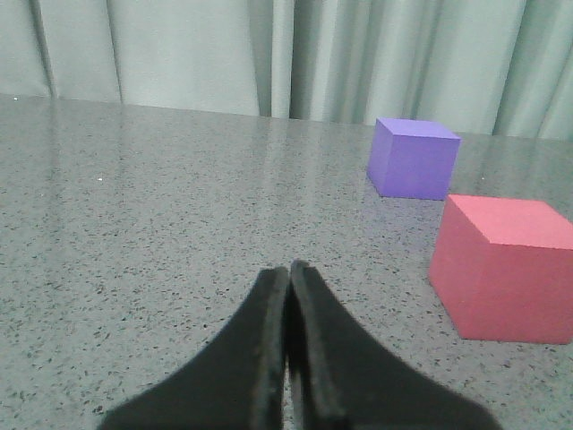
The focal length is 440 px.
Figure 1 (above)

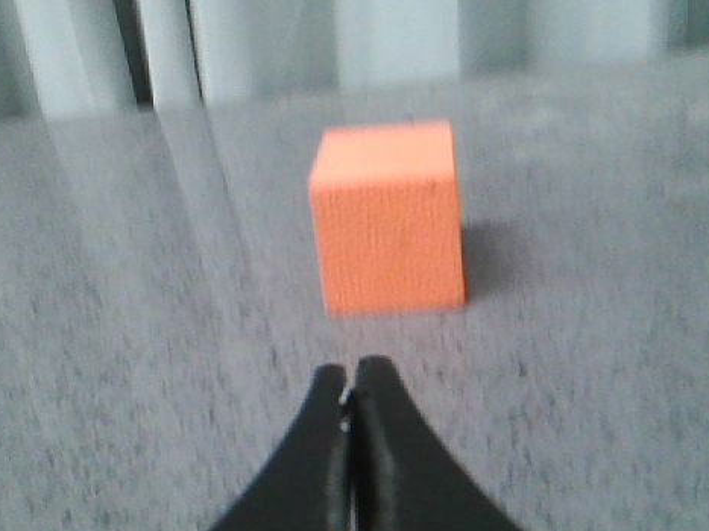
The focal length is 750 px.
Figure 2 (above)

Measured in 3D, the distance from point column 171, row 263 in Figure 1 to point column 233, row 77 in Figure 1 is 40 cm.
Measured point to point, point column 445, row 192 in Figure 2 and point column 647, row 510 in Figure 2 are 13 cm apart.
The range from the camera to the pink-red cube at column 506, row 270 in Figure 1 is 22 cm.
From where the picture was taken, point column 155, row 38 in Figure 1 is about 60 cm away.
